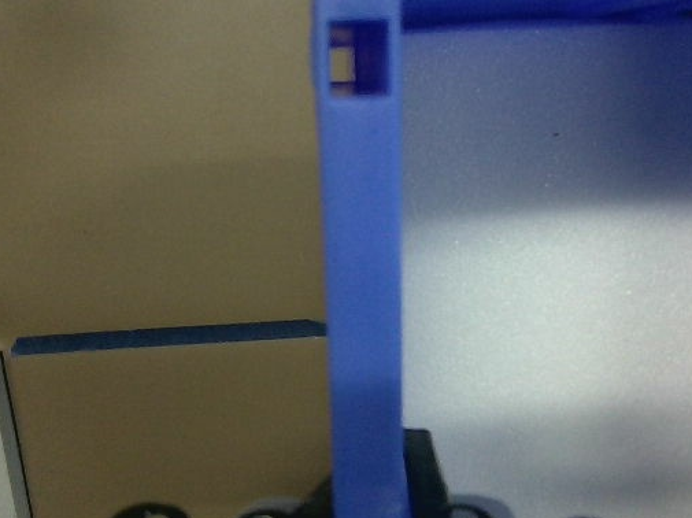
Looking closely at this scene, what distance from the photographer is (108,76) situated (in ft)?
0.986

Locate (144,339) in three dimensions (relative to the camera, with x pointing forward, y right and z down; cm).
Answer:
(32.9, -10.4, 4.1)

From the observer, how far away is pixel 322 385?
0.336 metres

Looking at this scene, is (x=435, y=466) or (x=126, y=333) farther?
(x=126, y=333)

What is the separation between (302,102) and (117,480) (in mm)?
224

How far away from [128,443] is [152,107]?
6.95 inches

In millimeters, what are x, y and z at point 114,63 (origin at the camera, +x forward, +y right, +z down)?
(299, -111, -93)

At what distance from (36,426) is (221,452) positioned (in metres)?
0.098

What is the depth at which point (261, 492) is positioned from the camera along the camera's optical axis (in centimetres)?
34.9

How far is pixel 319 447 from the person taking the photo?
13.52 inches

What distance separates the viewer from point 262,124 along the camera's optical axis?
307 millimetres

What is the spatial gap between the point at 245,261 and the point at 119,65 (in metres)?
0.112

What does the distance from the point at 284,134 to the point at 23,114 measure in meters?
0.126

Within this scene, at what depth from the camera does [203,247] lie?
0.320 m

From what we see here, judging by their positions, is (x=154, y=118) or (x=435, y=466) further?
(x=154, y=118)

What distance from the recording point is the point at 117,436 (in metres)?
0.339

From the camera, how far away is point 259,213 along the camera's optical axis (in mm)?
317

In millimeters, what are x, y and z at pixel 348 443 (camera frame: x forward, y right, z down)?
(101, 0, 29)

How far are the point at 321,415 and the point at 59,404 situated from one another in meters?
0.137

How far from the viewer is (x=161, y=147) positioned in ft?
1.011

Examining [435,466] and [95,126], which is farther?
[95,126]
